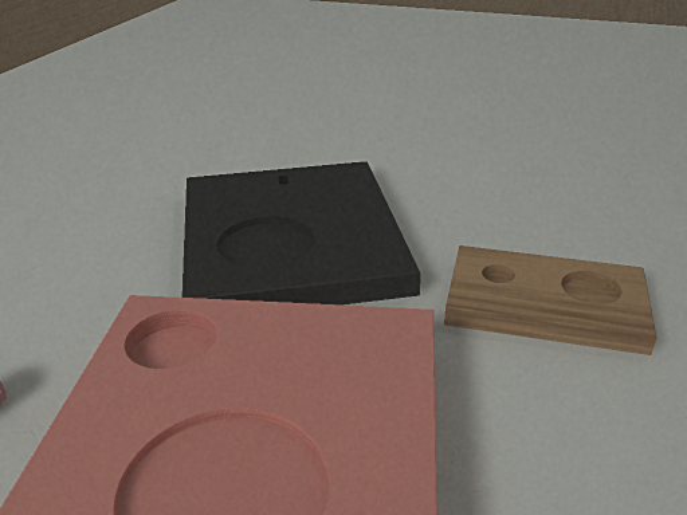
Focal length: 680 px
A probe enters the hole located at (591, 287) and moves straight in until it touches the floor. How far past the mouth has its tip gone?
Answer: 0.5 centimetres
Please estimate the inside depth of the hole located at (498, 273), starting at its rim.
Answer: 0.6 centimetres
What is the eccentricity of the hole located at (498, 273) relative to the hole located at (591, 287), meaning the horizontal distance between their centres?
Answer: 3.3 centimetres
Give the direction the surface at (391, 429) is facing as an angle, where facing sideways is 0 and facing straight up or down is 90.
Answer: 90 deg
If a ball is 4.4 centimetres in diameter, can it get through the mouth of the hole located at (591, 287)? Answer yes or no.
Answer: No
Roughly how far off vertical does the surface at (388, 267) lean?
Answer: 90 deg
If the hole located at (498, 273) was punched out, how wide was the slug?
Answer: 1.2 centimetres
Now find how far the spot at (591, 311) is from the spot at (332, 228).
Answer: 10.5 centimetres
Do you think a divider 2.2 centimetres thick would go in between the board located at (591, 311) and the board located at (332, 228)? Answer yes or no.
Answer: No
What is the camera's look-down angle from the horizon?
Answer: 33 deg
